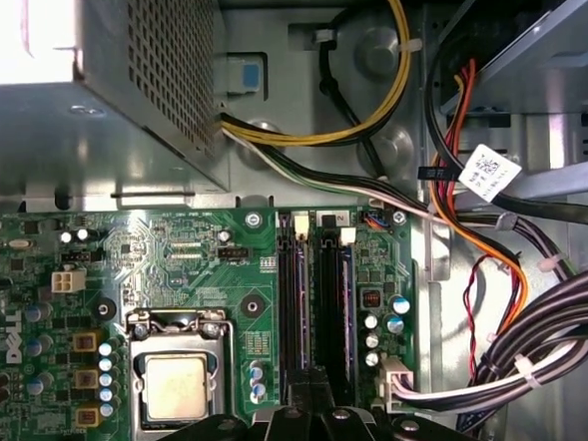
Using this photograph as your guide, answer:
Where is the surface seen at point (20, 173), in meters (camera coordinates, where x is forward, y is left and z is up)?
(0.133, 0.094, 0.016)

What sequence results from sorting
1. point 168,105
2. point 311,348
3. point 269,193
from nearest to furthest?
1. point 168,105
2. point 311,348
3. point 269,193

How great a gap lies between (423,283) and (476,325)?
4.0 cm

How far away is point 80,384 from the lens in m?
0.185

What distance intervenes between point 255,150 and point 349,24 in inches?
3.47

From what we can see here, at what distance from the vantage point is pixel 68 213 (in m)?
0.196

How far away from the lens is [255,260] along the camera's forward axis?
197mm

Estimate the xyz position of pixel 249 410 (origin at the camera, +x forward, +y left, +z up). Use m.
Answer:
(0.192, 0.022, -0.094)

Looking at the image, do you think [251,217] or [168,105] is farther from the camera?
[251,217]

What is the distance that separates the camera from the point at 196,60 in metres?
0.139

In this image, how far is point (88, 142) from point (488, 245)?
165 mm

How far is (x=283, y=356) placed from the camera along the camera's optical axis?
0.187 metres

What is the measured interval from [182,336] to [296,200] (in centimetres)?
8.9

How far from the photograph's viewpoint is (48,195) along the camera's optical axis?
0.196m

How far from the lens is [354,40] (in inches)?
8.35

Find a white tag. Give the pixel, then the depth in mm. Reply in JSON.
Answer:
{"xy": [491, 169], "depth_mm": 119}

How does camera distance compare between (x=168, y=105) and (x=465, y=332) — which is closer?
(x=168, y=105)

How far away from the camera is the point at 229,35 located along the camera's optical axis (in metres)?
0.212
